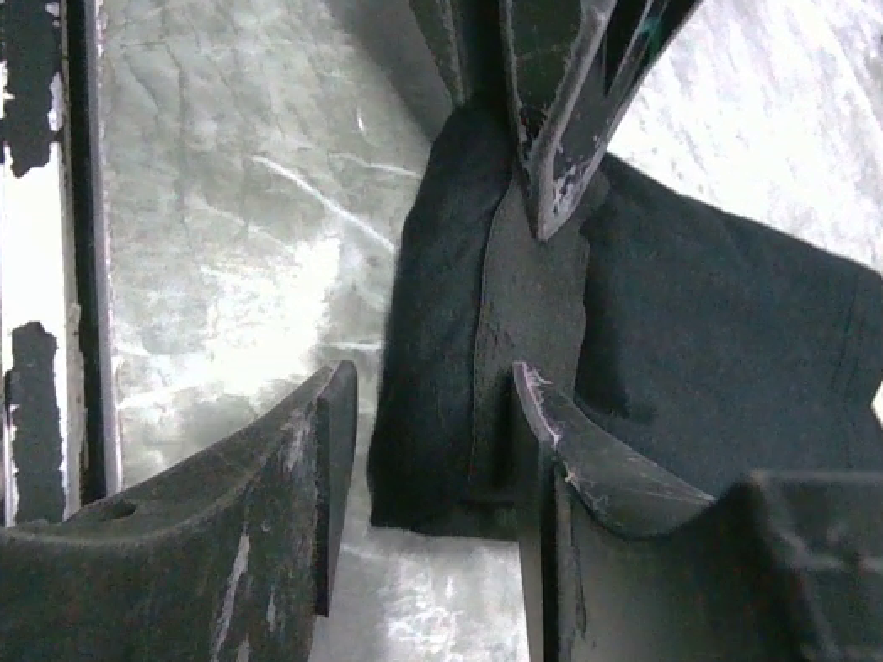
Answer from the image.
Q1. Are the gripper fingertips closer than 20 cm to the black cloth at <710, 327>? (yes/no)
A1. yes

